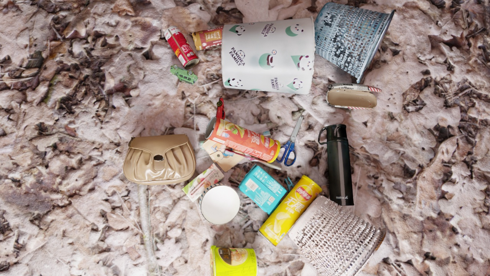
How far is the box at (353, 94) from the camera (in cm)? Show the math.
Edge pixels: (326, 93), (376, 99)
Real span across the line of sight: about 15.7 cm
Span in pixels = sqrt((376 - 326)^2 + (99 - 93)^2) = 50 px
Focal length: about 350 px
Depth = focal length * real span / span in pixels = 350 * 15.7 / 50 = 109.9 cm
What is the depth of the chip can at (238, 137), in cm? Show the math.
Edge pixels: (208, 126), (278, 154)
Real span across the line of sight: about 21.9 cm
Span in pixels = sqrt((278 - 208)^2 + (154 - 126)^2) = 75 px
Depth = focal length * real span / span in pixels = 350 * 21.9 / 75 = 102.2 cm
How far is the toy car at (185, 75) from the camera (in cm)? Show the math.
Edge pixels: (170, 69), (197, 79)
Real span across the line of sight: about 9.2 cm
Span in pixels = sqrt((197 - 170)^2 + (79 - 69)^2) = 29 px
Depth = focal length * real span / span in pixels = 350 * 9.2 / 29 = 111.0 cm
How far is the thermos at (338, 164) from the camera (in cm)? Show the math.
Edge pixels: (330, 125), (342, 205)
Real span across the line of sight: about 24.6 cm
Span in pixels = sqrt((342 - 330)^2 + (205 - 125)^2) = 81 px
Depth = focal length * real span / span in pixels = 350 * 24.6 / 81 = 106.3 cm
